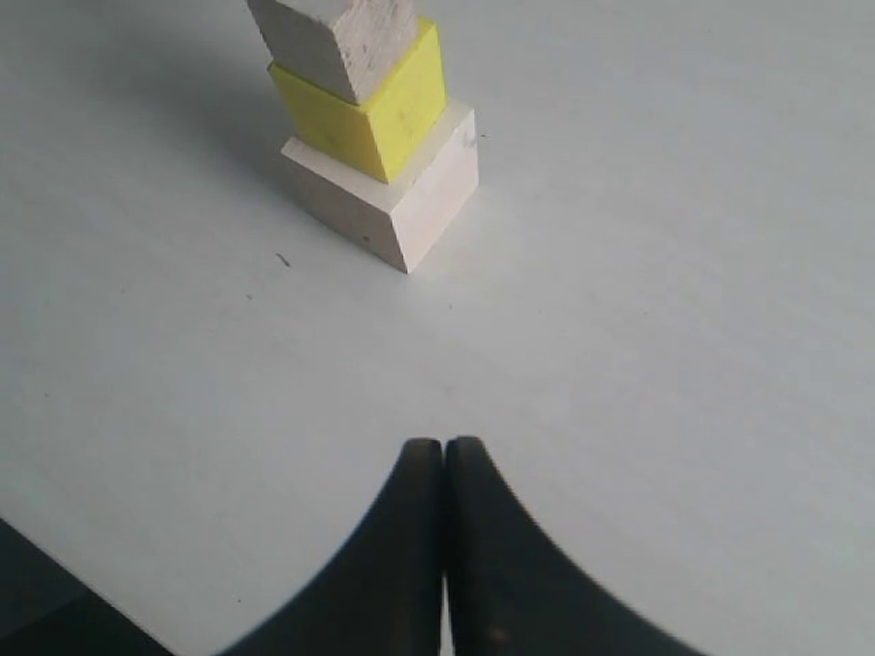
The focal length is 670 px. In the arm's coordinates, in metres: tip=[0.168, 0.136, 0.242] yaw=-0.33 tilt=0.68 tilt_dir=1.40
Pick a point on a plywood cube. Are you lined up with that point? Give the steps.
Plywood cube: pixel (342, 44)
Spot straight below the gripper: (487, 513)
Error right in the picture: about -0.053 m
Error up in the picture: about 0.179 m
Picture right, in the arm's axes = (cos(yaw), sin(yaw)) = (cos(-0.33), sin(-0.33)) = (0.946, -0.324)
Picture up, in the arm's axes = (-sin(yaw), cos(yaw)) = (0.324, 0.946)
Move = error right * picture right + error up * picture up = -0.053 * (0.946, -0.324) + 0.179 * (0.324, 0.946) = (0.008, 0.187) m
Target = tip + move = (0.168, 0.136) + (0.008, 0.187) = (0.176, 0.323) m
Distance to move = sqrt(0.008^2 + 0.187^2) = 0.187 m
Lined up (within 0.02 m)? 0.187 >= 0.02, so no
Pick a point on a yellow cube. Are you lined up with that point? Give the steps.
Yellow cube: pixel (375, 135)
Spot straight below the gripper: (487, 513)
Error right in the picture: about -0.049 m
Error up in the picture: about 0.170 m
Picture right, in the arm's axes = (cos(yaw), sin(yaw)) = (cos(-0.33), sin(-0.33)) = (0.946, -0.324)
Picture up, in the arm's axes = (-sin(yaw), cos(yaw)) = (0.324, 0.946)
Move = error right * picture right + error up * picture up = -0.049 * (0.946, -0.324) + 0.170 * (0.324, 0.946) = (0.009, 0.177) m
Target = tip + move = (0.168, 0.136) + (0.009, 0.177) = (0.177, 0.313) m
Distance to move = sqrt(0.009^2 + 0.177^2) = 0.177 m
Lined up (within 0.02 m)? 0.177 >= 0.02, so no
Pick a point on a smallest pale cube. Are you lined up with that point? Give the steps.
Smallest pale cube: pixel (397, 219)
Spot straight below the gripper: (487, 513)
Error right in the picture: about -0.046 m
Error up in the picture: about 0.151 m
Picture right, in the arm's axes = (cos(yaw), sin(yaw)) = (cos(-0.33), sin(-0.33)) = (0.946, -0.324)
Picture up, in the arm's axes = (-sin(yaw), cos(yaw)) = (0.324, 0.946)
Move = error right * picture right + error up * picture up = -0.046 * (0.946, -0.324) + 0.151 * (0.324, 0.946) = (0.005, 0.158) m
Target = tip + move = (0.168, 0.136) + (0.005, 0.158) = (0.173, 0.294) m
Distance to move = sqrt(0.005^2 + 0.158^2) = 0.158 m
Lined up (within 0.02 m)? 0.158 >= 0.02, so no
